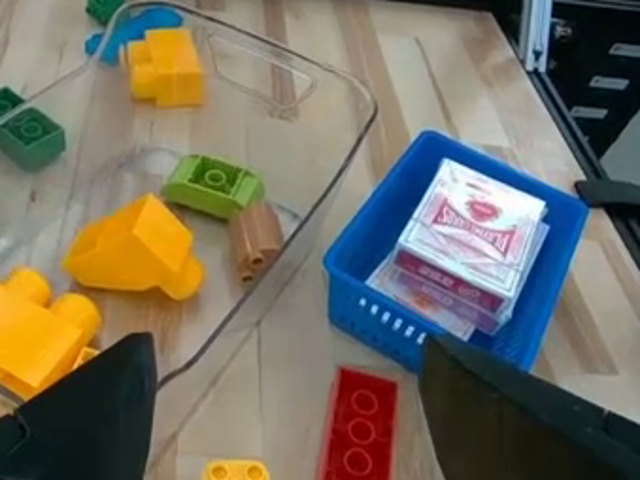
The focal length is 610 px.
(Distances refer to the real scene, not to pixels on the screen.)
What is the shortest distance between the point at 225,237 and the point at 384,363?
0.128 metres

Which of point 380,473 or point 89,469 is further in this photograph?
point 380,473

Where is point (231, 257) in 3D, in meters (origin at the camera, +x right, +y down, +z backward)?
(-0.057, 0.011, -0.384)

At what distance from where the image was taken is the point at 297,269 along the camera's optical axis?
393 millimetres

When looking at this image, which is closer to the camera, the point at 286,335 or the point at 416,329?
the point at 416,329

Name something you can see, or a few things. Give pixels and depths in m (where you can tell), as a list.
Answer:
- clear plastic tray (263, 91)
- red brick (359, 437): 0.303 m

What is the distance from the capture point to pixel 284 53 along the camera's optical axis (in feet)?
1.823

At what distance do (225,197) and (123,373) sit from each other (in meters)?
0.305

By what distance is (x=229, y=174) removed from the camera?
40.0cm

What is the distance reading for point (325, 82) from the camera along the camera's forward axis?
541 mm

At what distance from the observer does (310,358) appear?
1.150 feet

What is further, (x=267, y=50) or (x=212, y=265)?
(x=267, y=50)

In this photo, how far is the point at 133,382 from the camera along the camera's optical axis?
0.276 feet

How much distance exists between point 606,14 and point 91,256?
2.087 feet

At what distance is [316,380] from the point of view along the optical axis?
341 millimetres

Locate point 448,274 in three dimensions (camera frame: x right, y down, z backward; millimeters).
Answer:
(68, 19, -343)

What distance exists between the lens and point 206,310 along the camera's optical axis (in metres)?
0.355

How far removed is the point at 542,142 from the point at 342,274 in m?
0.298
